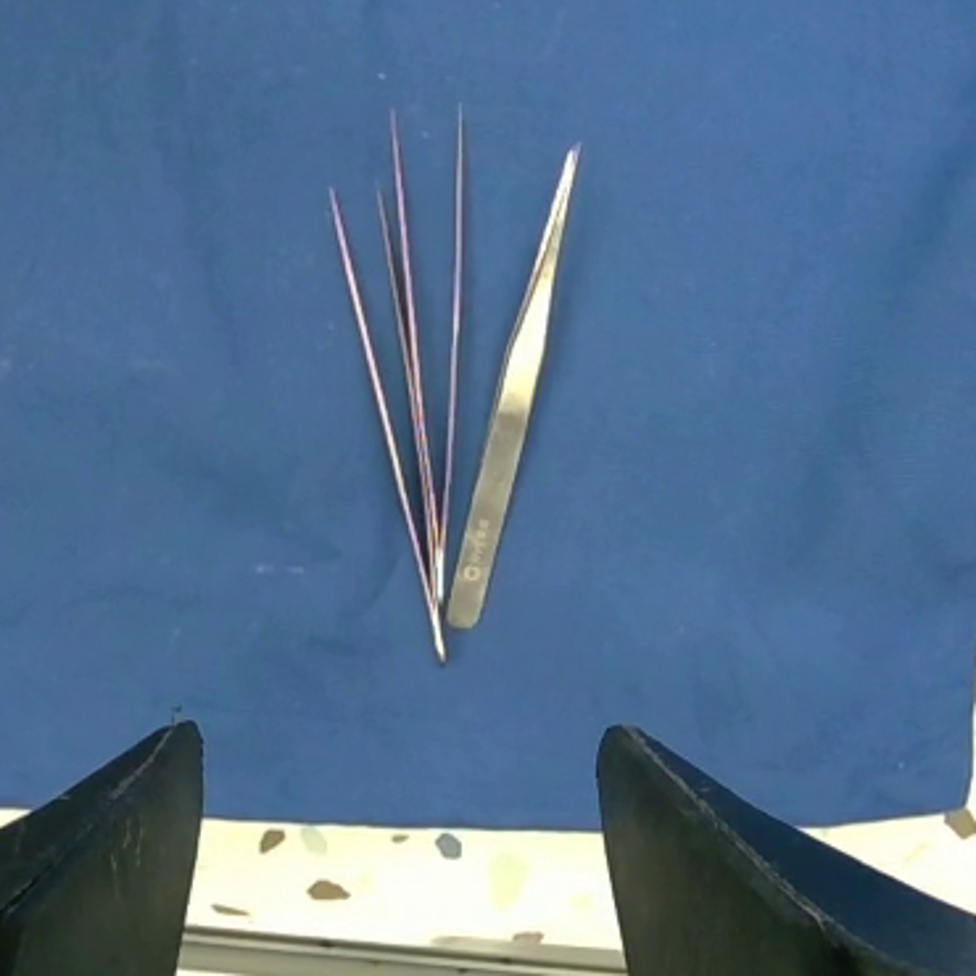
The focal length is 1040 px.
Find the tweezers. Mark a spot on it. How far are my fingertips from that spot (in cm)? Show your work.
Where the fingertips would meet: at (399, 751), depth ≈ 14.9 cm
Tweezers: at (507, 426), depth ≈ 28.6 cm
Forward = object depth - fingertip depth = 28.6 - 14.9 = 13.7 cm
Right of the fingertips ≈ 2.9 cm
Down from the fingertips ≈ -7.3 cm
Distance = √(forward² + right² + down²) = √(13.7² + 2.9² + (-7.3)²) = 15.8 cm
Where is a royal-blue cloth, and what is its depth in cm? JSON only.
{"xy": [805, 286], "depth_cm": 27.7}
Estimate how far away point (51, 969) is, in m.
0.087
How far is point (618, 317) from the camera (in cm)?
28.0
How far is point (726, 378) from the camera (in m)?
0.284
